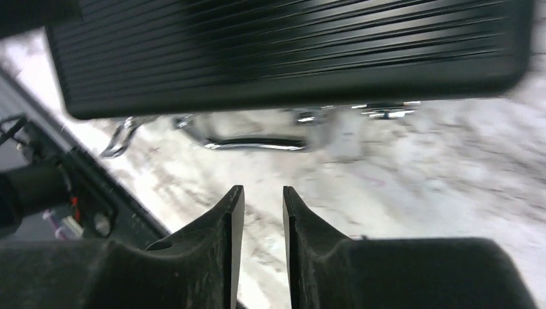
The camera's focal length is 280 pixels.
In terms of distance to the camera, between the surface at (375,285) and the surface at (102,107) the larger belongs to the surface at (102,107).
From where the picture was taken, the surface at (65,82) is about 22 centimeters away.
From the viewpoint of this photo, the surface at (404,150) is 17 centimeters away.
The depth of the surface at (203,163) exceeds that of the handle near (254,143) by 4 centimeters.
